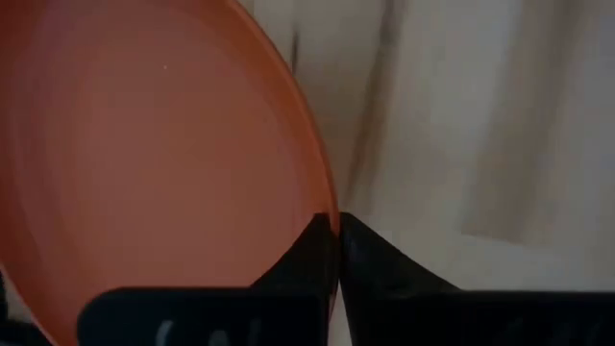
distance from camera to point (125, 263)?
[a] 15.7 cm
[b] 10.3 cm
[c] 6.7 cm
[a]
How far apart, point to point, are point (527, 133) and point (310, 264)?
[a] 8.2 cm
[b] 12.0 cm
[b]
What distance is point (311, 103) from the camera at?
[a] 21.5 cm
[b] 14.8 cm
[b]
